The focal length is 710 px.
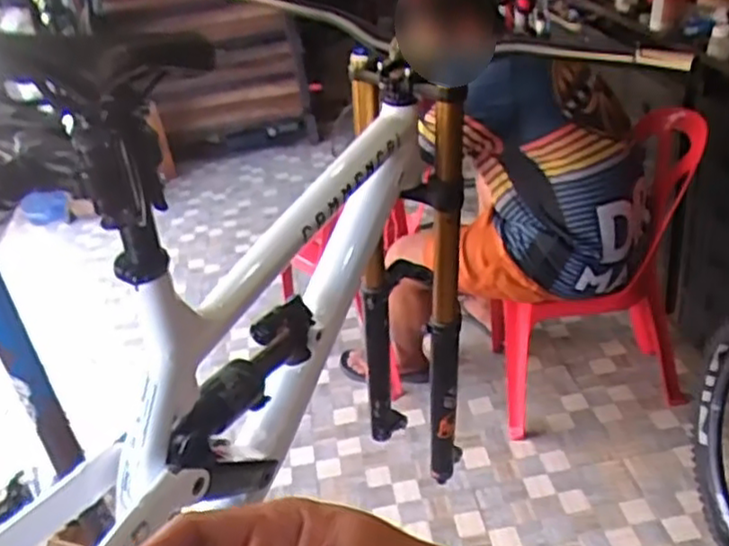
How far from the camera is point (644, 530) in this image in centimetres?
165.0

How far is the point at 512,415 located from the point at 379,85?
1267 millimetres

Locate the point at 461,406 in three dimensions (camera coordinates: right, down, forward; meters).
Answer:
(0.278, 0.382, 2.025)

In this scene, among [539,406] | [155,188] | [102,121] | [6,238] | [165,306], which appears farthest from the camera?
[6,238]

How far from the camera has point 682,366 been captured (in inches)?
79.79

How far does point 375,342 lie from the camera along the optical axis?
1283 mm

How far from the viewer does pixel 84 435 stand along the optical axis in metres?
2.670

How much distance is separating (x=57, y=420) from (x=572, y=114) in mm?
1227

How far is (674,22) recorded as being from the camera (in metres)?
2.190

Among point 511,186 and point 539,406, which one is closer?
point 511,186

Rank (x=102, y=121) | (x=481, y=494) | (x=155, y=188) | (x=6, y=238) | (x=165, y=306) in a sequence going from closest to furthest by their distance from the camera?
(x=102, y=121), (x=155, y=188), (x=165, y=306), (x=481, y=494), (x=6, y=238)

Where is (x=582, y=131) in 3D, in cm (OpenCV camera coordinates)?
(48.8, -31.7, 158.4)

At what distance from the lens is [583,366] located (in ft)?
7.055

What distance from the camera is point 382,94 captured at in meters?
1.006

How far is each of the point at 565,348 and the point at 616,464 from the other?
0.479 metres

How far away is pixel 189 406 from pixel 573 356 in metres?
1.694

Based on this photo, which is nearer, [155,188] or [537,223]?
[155,188]

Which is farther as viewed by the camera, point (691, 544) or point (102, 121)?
point (691, 544)

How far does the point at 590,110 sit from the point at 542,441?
873 millimetres

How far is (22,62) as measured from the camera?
42.3 centimetres

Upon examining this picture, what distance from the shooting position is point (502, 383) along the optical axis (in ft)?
6.880

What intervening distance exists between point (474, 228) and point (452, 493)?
2.233 feet

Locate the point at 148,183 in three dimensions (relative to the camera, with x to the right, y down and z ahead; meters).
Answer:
(-0.175, -0.073, 0.574)
